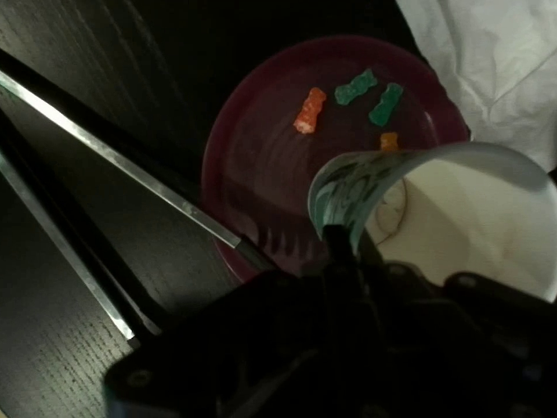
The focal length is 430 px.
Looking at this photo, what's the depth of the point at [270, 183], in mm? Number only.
290

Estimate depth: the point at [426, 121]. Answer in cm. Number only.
30.0

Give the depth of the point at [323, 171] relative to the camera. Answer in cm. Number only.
26.5

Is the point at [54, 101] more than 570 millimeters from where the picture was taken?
no

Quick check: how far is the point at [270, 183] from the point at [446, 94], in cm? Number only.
13.0

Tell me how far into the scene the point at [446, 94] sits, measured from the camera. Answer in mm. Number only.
285

